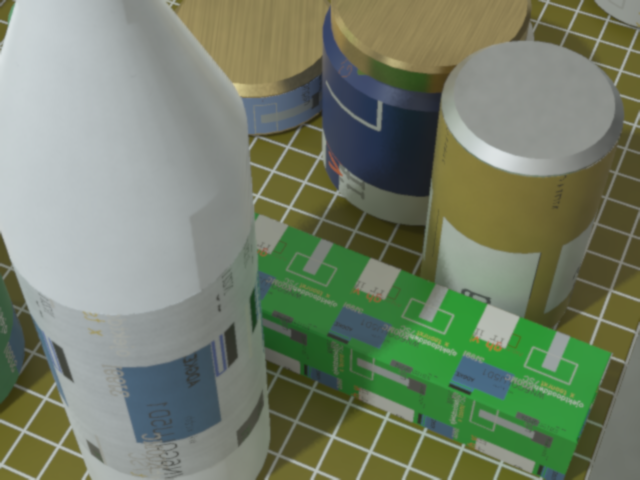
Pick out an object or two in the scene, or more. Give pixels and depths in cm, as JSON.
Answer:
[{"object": "box", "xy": [425, 351], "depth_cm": 46.3}]

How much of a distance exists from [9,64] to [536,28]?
383 mm

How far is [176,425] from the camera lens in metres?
0.40

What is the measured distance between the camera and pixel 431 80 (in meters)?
0.47

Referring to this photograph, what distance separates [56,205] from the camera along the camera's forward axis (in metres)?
0.31

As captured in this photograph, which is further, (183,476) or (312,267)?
(312,267)

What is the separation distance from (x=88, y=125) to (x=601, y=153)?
0.651 feet

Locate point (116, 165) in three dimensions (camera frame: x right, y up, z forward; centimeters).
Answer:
(-5.2, 1.9, 30.2)

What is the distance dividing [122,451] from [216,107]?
0.15 metres

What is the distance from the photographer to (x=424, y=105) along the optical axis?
1.570 ft

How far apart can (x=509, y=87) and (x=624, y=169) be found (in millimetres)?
157

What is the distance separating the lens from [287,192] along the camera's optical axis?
22.03 inches

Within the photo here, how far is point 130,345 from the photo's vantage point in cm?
35.5

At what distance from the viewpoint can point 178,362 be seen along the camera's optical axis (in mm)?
369

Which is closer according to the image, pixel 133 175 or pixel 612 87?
pixel 133 175

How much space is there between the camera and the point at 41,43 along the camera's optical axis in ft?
0.94

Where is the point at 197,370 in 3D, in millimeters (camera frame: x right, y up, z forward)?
(-39, -41, 378)
